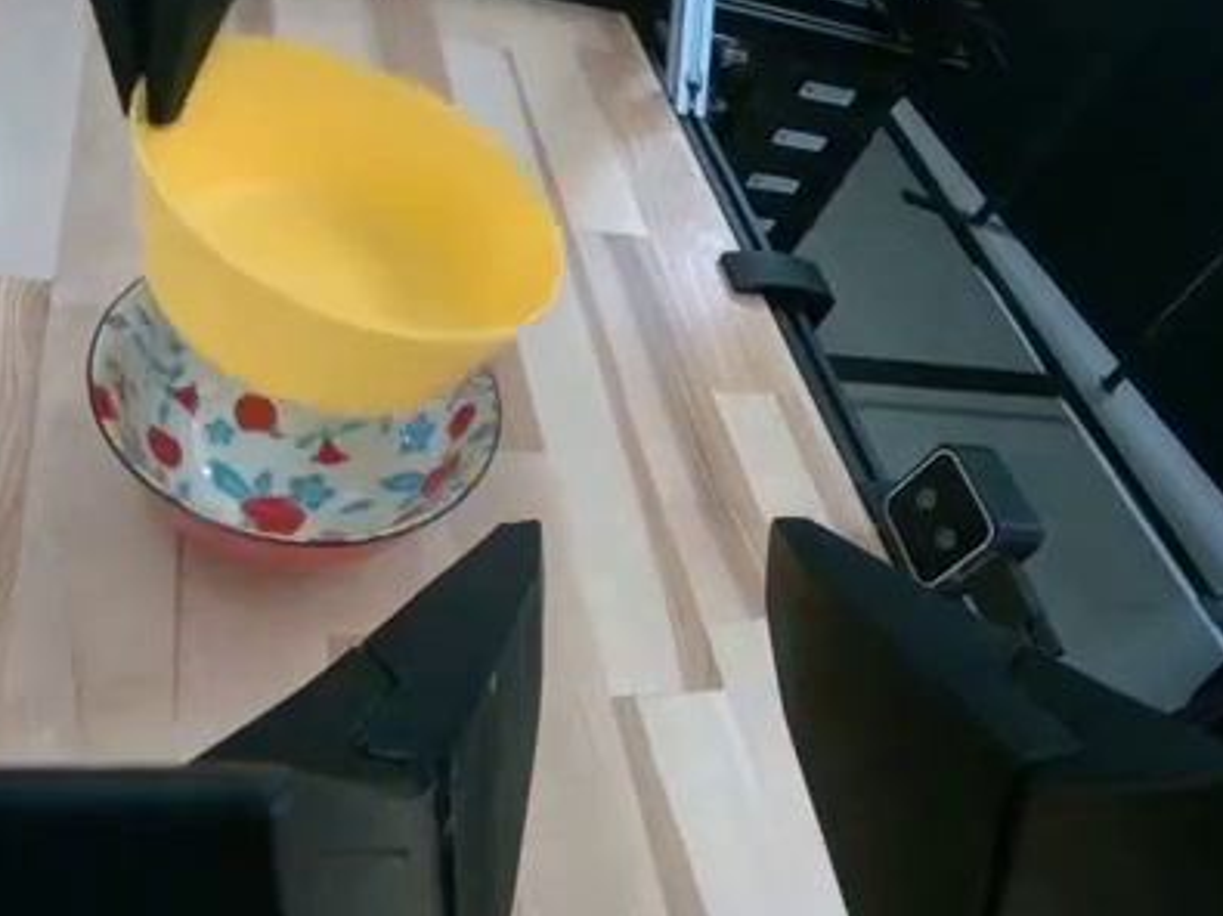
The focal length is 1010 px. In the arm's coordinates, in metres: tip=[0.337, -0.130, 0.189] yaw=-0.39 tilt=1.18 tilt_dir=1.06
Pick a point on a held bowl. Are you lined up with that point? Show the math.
Held bowl: at (345, 224)
Where the gripper would land, going straight down: below the image
Gap right in the image ~ -0.053 m
Gap up in the image ~ 0.186 m
Image right, in the arm's axes = (cos(yaw), sin(yaw)) = (cos(-0.39), sin(-0.39)) = (0.925, -0.380)
Image up, in the arm's axes = (-sin(yaw), cos(yaw)) = (0.380, 0.925)
Move = gap right * image right + gap up * image up = -0.053 * (0.925, -0.380) + 0.186 * (0.380, 0.925) = (0.022, 0.192) m
New position = tip + move = (0.337, -0.130) + (0.022, 0.192) = (0.359, 0.062) m
Distance to move = sqrt(0.022**2 + 0.192**2) = 0.193 m
Lined up (within 0.02 m)? 0.193 >= 0.02, so no
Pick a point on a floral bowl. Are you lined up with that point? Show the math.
Floral bowl: at (295, 462)
Where the gripper would land, going straight down: below the image
Gap right in the image ~ -0.050 m
Gap up in the image ~ 0.109 m
Image right, in the arm's axes = (cos(yaw), sin(yaw)) = (cos(-0.39), sin(-0.39)) = (0.925, -0.380)
Image up, in the arm's axes = (-sin(yaw), cos(yaw)) = (0.380, 0.925)
Move = gap right * image right + gap up * image up = -0.050 * (0.925, -0.380) + 0.109 * (0.380, 0.925) = (-0.005, 0.120) m
New position = tip + move = (0.337, -0.130) + (-0.005, 0.120) = (0.332, -0.010) m
Distance to move = sqrt((-0.005)**2 + 0.120**2) = 0.120 m
Lined up (within 0.02 m)? 0.120 >= 0.02, so no
